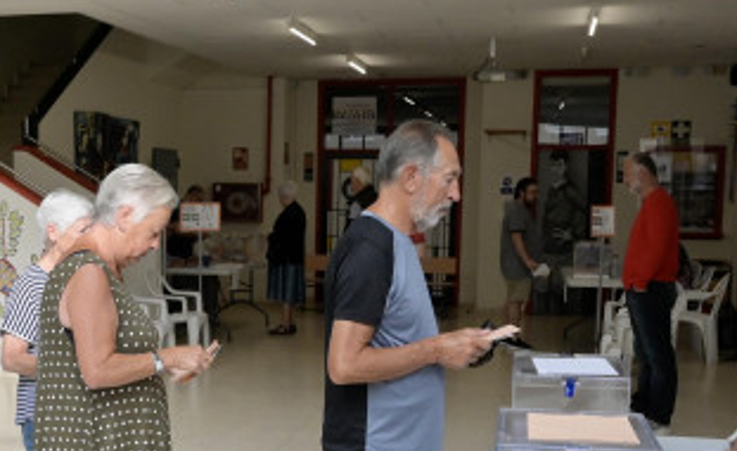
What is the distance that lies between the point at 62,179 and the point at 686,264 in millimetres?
5953

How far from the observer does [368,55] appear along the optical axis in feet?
40.6

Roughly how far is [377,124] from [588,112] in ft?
8.41

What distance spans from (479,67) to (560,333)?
342 centimetres

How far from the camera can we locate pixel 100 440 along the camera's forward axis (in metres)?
2.68

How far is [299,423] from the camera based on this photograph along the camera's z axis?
275 inches

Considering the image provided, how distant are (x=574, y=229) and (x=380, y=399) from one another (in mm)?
11762

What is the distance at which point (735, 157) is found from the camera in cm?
1379

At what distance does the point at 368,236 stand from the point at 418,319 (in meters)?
0.23

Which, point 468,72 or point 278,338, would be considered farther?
point 468,72

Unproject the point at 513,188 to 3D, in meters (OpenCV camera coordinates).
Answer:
(1.71, -0.43, 14.52)

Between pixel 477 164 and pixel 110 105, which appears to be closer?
pixel 110 105

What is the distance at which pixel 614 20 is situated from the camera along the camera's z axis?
10034 mm

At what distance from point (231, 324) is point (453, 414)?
5.52 meters

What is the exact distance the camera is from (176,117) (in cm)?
1482

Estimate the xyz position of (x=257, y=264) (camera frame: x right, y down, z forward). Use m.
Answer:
(-1.33, 0.47, 13.67)

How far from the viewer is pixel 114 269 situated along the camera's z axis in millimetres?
2742

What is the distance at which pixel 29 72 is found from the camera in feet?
44.5

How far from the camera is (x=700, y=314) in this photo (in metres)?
10.3

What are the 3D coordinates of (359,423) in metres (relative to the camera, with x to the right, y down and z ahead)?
(-0.02, 0.46, 2.66)

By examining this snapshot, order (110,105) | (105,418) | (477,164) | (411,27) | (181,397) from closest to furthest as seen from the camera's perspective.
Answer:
(105,418) < (181,397) < (411,27) < (110,105) < (477,164)

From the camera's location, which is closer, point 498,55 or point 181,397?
point 181,397

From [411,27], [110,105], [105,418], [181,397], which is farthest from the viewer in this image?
[110,105]
